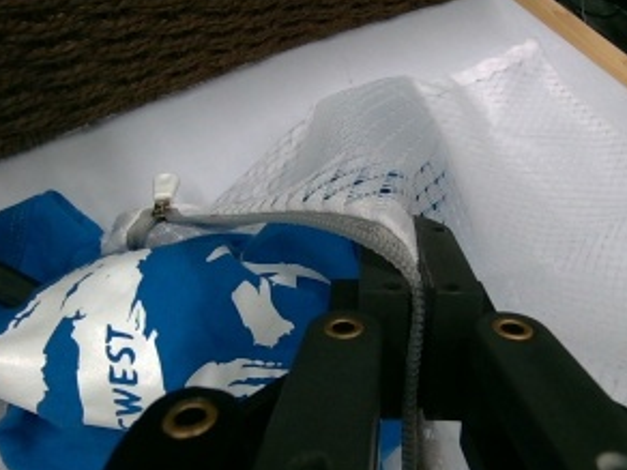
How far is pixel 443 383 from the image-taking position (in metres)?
0.08

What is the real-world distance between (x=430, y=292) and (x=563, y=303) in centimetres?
17.7

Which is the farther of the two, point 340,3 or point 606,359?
point 340,3

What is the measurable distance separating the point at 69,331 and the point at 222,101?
17.3 centimetres

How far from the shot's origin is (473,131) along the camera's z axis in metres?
0.27

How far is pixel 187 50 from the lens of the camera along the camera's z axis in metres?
0.25

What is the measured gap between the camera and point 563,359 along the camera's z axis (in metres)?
0.06

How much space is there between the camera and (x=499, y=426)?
0.207 ft

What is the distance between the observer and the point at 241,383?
0.10m

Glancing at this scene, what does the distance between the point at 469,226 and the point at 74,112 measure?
0.675 ft

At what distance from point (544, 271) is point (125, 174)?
0.22m

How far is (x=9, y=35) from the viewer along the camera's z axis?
0.20 meters

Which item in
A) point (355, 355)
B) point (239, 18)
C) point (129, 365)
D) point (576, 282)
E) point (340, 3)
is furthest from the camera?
point (340, 3)

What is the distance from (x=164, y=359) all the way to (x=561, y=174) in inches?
9.57

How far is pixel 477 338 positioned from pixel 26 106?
0.23m

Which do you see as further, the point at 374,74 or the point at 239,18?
the point at 374,74

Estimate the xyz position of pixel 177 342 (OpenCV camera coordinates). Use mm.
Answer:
(-31, 25, 110)

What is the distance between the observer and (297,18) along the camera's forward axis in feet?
0.91

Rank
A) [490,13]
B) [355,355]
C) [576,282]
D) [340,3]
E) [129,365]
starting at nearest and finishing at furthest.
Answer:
[355,355]
[129,365]
[576,282]
[340,3]
[490,13]

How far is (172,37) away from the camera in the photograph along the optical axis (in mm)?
240

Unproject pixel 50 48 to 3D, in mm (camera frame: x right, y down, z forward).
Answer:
(-112, -80, 212)

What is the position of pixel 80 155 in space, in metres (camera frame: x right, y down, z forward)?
(-0.116, -0.040, 0.247)

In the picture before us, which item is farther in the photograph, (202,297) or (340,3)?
(340,3)
